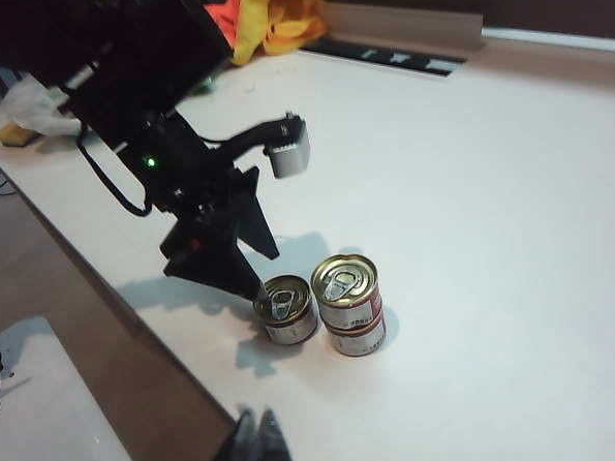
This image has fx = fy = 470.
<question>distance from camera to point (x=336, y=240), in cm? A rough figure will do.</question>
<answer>51</answer>
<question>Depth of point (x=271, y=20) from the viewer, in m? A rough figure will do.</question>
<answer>0.96</answer>
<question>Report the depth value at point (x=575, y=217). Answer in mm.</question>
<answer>462</answer>
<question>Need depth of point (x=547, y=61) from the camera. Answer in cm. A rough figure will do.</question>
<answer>70</answer>
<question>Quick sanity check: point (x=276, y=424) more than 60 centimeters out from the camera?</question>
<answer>no</answer>
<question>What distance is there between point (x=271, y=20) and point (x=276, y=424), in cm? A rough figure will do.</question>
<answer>83</answer>
